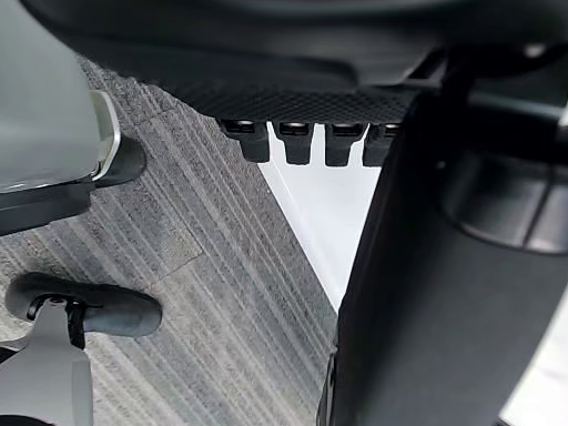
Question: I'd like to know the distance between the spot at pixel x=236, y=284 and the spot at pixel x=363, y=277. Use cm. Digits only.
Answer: 56.7

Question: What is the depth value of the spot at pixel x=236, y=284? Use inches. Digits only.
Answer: 23.4

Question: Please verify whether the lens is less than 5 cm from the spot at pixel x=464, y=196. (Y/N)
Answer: Y

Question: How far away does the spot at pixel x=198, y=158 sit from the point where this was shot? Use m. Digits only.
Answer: 0.549

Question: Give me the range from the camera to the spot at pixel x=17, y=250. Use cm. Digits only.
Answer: 49.5

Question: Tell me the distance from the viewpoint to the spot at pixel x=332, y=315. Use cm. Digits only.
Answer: 66.8

